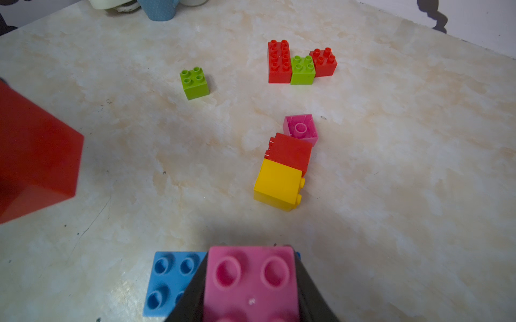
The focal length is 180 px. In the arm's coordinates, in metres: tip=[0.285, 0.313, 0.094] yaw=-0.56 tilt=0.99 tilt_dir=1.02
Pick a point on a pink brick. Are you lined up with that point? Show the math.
Pink brick: pixel (251, 284)
Spot straight below the gripper: (252, 257)
Offset right in the image ≈ 0.001 m
Offset up in the image ≈ -0.009 m
Image right, in the arm's axes = (cos(yaw), sin(yaw)) = (cos(-0.56), sin(-0.56)) = (0.847, -0.531)
Image up, in the arm's axes = (-sin(yaw), cos(yaw)) = (0.531, 0.847)
Move = offset right × image right + offset up × image up = 0.001 × (0.847, -0.531) + (-0.009) × (0.531, 0.847) = (-0.004, -0.008) m
Goal = tip + move = (0.285, 0.313) + (-0.004, -0.008) = (0.281, 0.305) m
Distance to move = √((-0.004)² + (-0.008)²) = 0.009 m
Lined up (within 0.02 m)? 0.009 < 0.02, so yes
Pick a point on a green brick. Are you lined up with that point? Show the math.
Green brick: pixel (196, 88)
Spot straight below the gripper: (252, 257)
Offset right in the image ≈ -0.077 m
Offset up in the image ≈ 0.189 m
Image right, in the arm's axes = (cos(yaw), sin(yaw)) = (cos(-0.56), sin(-0.56)) = (0.847, -0.531)
Image up, in the arm's axes = (-sin(yaw), cos(yaw)) = (0.531, 0.847)
Move = offset right × image right + offset up × image up = -0.077 × (0.847, -0.531) + 0.189 × (0.531, 0.847) = (0.035, 0.201) m
Goal = tip + move = (0.285, 0.313) + (0.035, 0.201) = (0.320, 0.514) m
Distance to move = √(0.035² + 0.201²) = 0.204 m
Lined up (within 0.02 m)? 0.204 ≥ 0.02, so no
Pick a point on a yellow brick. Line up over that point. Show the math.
Yellow brick: pixel (280, 182)
Spot straight below the gripper: (252, 257)
Offset right in the image ≈ 0.025 m
Offset up in the image ≈ 0.060 m
Image right, in the arm's axes = (cos(yaw), sin(yaw)) = (cos(-0.56), sin(-0.56)) = (0.847, -0.531)
Image up, in the arm's axes = (-sin(yaw), cos(yaw)) = (0.531, 0.847)
Move = offset right × image right + offset up × image up = 0.025 × (0.847, -0.531) + 0.060 × (0.531, 0.847) = (0.053, 0.038) m
Goal = tip + move = (0.285, 0.313) + (0.053, 0.038) = (0.338, 0.351) m
Distance to move = √(0.053² + 0.038²) = 0.065 m
Already lined up (within 0.02 m)? 0.065 ≥ 0.02, so no
